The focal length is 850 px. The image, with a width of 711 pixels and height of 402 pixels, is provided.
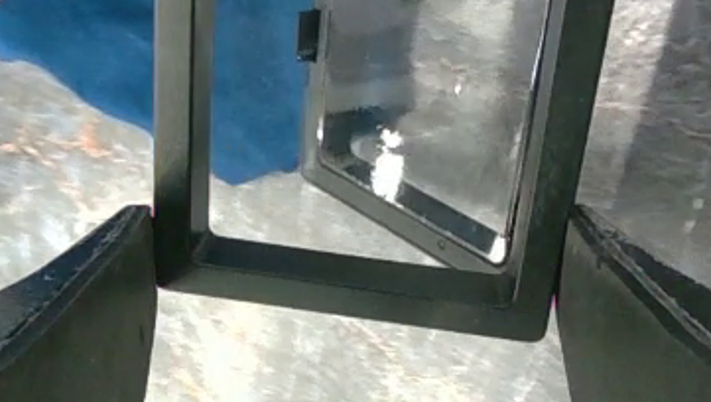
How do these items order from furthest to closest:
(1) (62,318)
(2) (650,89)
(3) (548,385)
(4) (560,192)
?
(3) (548,385)
(2) (650,89)
(4) (560,192)
(1) (62,318)

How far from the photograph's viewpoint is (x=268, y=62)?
21.6 cm

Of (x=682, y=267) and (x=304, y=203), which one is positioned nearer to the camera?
(x=682, y=267)

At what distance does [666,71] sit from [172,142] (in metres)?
0.091

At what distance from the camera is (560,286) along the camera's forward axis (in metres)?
0.141

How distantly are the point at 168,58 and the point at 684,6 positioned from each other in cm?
9.3

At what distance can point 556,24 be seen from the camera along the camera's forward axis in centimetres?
12.7

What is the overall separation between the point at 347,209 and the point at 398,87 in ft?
0.122

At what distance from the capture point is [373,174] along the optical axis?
0.199 meters

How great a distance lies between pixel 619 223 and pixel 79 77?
16.3cm

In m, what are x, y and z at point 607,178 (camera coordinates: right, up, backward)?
(0.050, 0.005, -0.169)

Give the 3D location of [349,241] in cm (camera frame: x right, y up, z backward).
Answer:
(-0.1, -1.0, -21.8)

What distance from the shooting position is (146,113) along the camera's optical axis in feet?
0.793

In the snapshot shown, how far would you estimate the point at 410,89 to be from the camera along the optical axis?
0.638 ft

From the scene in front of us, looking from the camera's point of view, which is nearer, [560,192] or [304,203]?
[560,192]

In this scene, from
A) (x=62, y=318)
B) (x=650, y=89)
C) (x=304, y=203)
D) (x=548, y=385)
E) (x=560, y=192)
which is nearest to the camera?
(x=62, y=318)

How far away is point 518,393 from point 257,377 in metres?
0.088

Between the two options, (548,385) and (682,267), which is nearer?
(682,267)

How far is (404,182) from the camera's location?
0.195 metres

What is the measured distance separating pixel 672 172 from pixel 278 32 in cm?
10.2

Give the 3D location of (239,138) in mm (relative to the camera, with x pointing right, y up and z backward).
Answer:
(-31, 17, -226)

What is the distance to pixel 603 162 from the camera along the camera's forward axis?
0.553 feet

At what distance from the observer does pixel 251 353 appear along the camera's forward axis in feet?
0.823
